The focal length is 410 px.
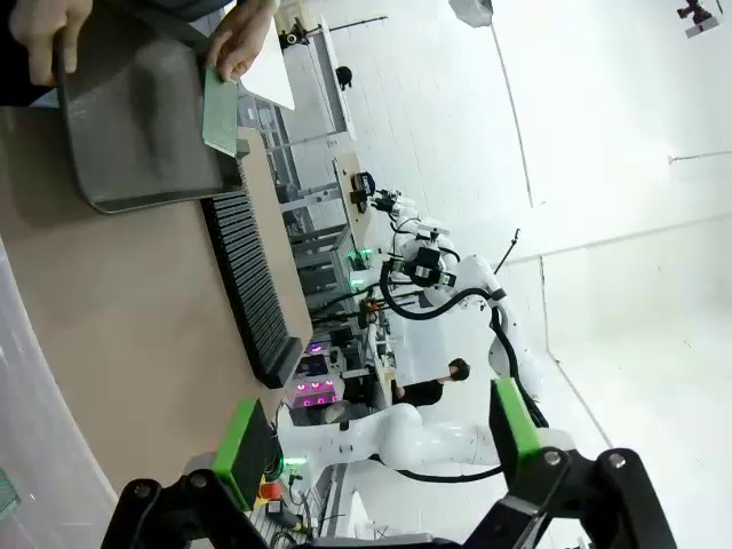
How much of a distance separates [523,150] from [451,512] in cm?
372.0

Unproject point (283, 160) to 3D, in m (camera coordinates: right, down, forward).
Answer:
(-0.940, -1.380, 4.055)

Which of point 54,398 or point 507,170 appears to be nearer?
point 54,398

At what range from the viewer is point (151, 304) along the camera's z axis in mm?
481

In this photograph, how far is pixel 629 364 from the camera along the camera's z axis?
4069mm

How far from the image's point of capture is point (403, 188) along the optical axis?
173.19 inches

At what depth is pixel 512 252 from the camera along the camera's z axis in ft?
14.829

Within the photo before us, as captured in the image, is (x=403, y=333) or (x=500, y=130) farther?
(x=500, y=130)

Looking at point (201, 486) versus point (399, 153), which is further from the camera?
point (399, 153)

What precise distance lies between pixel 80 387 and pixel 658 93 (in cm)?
560.4

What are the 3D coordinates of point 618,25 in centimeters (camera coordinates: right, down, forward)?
(288.5, -316.6, 352.1)

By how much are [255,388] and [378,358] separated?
2126mm

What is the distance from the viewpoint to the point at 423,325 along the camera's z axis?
109.81 inches

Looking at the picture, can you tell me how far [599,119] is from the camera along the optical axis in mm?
3930

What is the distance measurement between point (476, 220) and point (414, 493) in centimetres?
291.9

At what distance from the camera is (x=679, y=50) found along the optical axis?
11.362 ft

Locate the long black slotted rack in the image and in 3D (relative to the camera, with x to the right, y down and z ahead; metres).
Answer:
(253, 287), at (-0.234, -0.012, 0.777)

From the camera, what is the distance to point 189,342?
554mm
